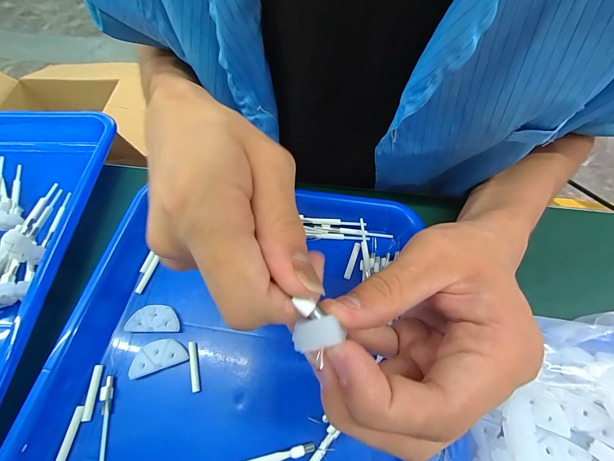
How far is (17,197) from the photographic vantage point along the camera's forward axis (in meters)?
0.270

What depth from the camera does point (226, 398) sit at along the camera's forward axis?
202 millimetres

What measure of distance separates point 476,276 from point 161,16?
245 millimetres

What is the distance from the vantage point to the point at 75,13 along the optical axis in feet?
5.572

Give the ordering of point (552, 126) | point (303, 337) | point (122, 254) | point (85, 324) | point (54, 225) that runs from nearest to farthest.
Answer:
point (303, 337), point (552, 126), point (85, 324), point (122, 254), point (54, 225)

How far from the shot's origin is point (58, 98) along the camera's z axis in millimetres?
1047

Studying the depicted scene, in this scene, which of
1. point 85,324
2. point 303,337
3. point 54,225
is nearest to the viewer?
point 303,337

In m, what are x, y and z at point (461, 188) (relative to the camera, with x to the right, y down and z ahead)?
(0.134, -0.037, 0.255)

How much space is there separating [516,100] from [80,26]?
7.561ft

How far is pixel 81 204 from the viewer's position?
10.07 inches

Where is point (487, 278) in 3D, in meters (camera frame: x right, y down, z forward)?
(0.079, 0.021, 0.128)

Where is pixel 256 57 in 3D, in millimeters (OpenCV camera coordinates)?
(-32, -108, 183)

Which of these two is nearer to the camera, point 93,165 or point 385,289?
point 385,289

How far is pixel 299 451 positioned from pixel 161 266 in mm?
173

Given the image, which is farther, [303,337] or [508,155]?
[508,155]

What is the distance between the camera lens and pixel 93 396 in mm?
200

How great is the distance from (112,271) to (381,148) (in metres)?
0.227

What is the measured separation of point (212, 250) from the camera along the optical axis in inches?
3.99

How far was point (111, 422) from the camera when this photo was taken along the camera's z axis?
0.194 metres

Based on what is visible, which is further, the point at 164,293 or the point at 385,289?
the point at 164,293

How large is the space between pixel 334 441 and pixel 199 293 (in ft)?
0.469

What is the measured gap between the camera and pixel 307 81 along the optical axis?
0.191 meters

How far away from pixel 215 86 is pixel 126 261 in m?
0.153
